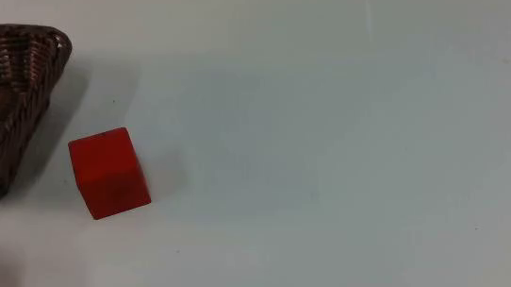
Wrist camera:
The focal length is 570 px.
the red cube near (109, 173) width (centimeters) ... 4.9
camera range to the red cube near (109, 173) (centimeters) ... 45.6
